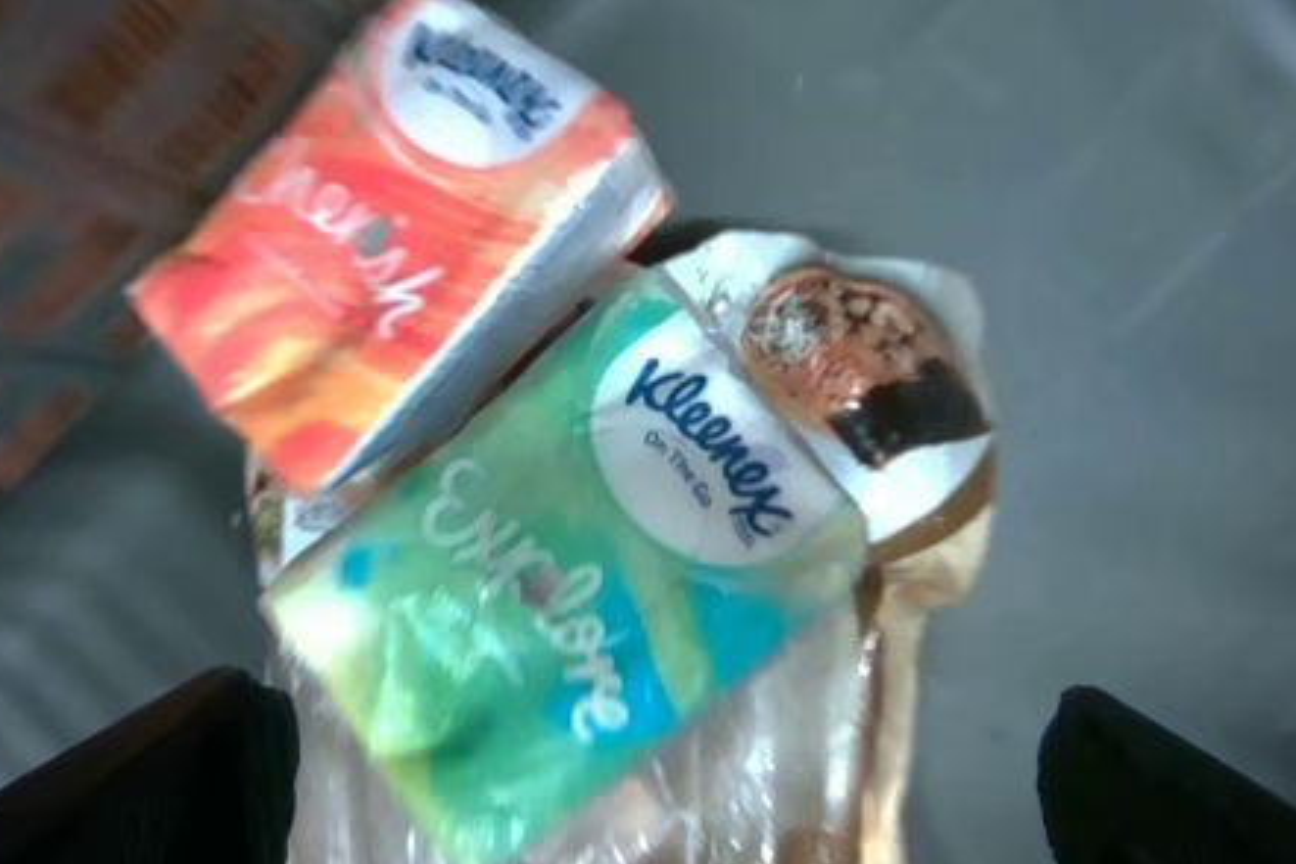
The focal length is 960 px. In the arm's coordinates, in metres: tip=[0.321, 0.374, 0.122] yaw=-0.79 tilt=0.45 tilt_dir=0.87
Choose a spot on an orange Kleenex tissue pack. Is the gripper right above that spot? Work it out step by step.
Orange Kleenex tissue pack: pixel (456, 183)
Where the gripper would land: (667, 635)
Error right in the image ≈ -0.034 m
Error up in the image ≈ 0.065 m
Image right, in the arm's axes = (cos(yaw), sin(yaw)) = (cos(-0.79), sin(-0.79)) = (0.704, -0.710)
Image up, in the arm's axes = (-sin(yaw), cos(yaw)) = (0.710, 0.704)
Move = error right * image right + error up * image up = -0.034 * (0.704, -0.710) + 0.065 * (0.710, 0.704) = (0.022, 0.070) m
Target = tip + move = (0.321, 0.374) + (0.022, 0.070) = (0.343, 0.444) m
Distance to move = sqrt(0.022^2 + 0.070^2) = 0.073 m
Lined up (within 0.02 m)? 0.073 >= 0.02, so no
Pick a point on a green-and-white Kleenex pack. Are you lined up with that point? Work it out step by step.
Green-and-white Kleenex pack: pixel (586, 565)
Where the gripper would land: (667, 635)
Error right in the image ≈ -0.011 m
Error up in the image ≈ 0.009 m
Image right, in the arm's axes = (cos(yaw), sin(yaw)) = (cos(-0.79), sin(-0.79)) = (0.704, -0.710)
Image up, in the arm's axes = (-sin(yaw), cos(yaw)) = (0.710, 0.704)
Move = error right * image right + error up * image up = -0.011 * (0.704, -0.710) + 0.009 * (0.710, 0.704) = (-0.001, 0.014) m
Target = tip + move = (0.321, 0.374) + (-0.001, 0.014) = (0.320, 0.388) m
Distance to move = sqrt((-0.001)^2 + 0.014^2) = 0.014 m
Lined up (within 0.02 m)? 0.014 < 0.02, so yes
